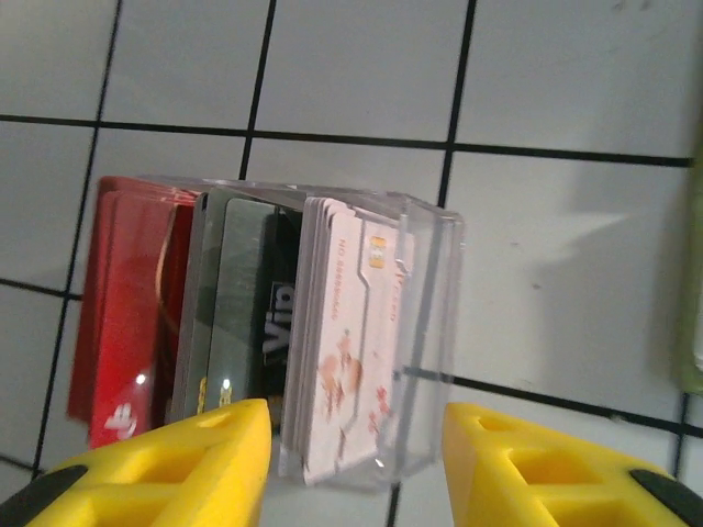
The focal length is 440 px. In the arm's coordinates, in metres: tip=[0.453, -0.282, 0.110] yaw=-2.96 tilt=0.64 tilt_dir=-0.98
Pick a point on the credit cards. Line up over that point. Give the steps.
Credit cards: at (330, 329)
Spot straight below the gripper: (418, 370)
Offset right in the image ≈ -0.022 m
Offset up in the image ≈ 0.018 m
Image right, in the arm's axes = (cos(yaw), sin(yaw)) = (cos(-2.96), sin(-2.96)) = (-0.984, -0.181)
Image up, in the arm's axes = (-sin(yaw), cos(yaw)) = (0.181, -0.984)
Move = offset right × image right + offset up × image up = -0.022 × (-0.984, -0.181) + 0.018 × (0.181, -0.984) = (0.025, -0.014) m
Goal = tip + move = (0.453, -0.282) + (0.025, -0.014) = (0.478, -0.296) m
Length of the move = √(0.025² + (-0.014)²) = 0.029 m
Lined up to begin with (within 0.02 m)? 0.029 ≥ 0.02, so no
